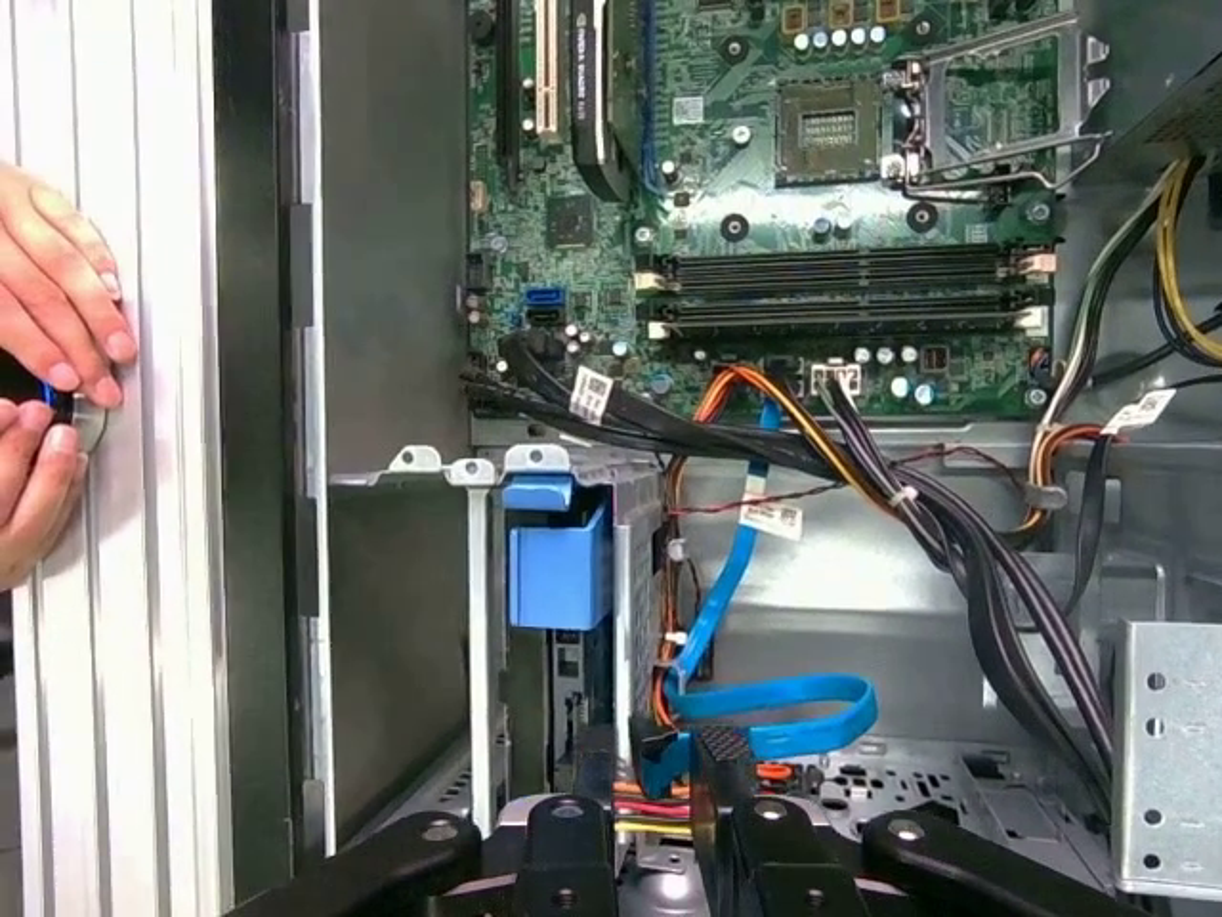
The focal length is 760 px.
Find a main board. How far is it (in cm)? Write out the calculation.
Position in the image: (715, 182)
Edges: (470, 210), (1056, 210)
Size in pixels = 1056 - 470 = 586 px
Physical size ≈ 24.5 cm
Distance = focal length × physical size / size in pixels = 760 × 24.5 / 586 = 31.8 cm
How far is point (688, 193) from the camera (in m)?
0.33
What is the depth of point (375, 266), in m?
0.25
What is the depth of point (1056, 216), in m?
0.30
